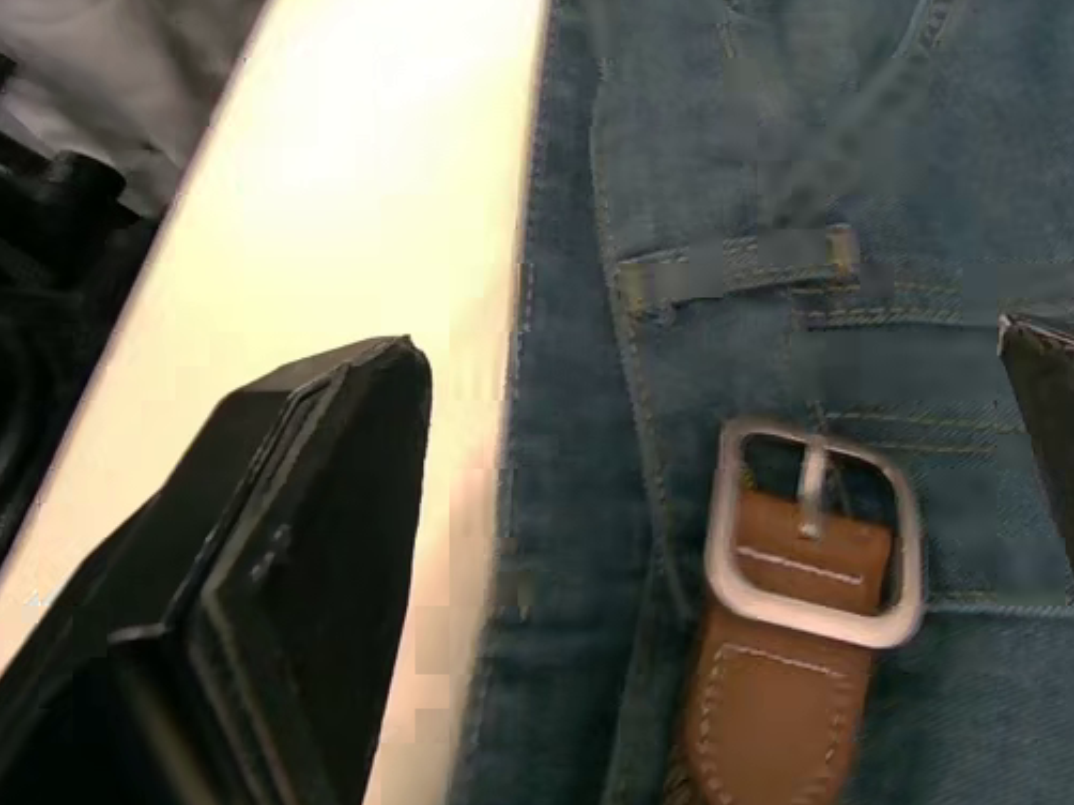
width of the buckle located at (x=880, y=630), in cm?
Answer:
3 centimetres
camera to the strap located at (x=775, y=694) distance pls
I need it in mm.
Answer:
126 millimetres
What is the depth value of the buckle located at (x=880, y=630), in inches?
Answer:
5 inches
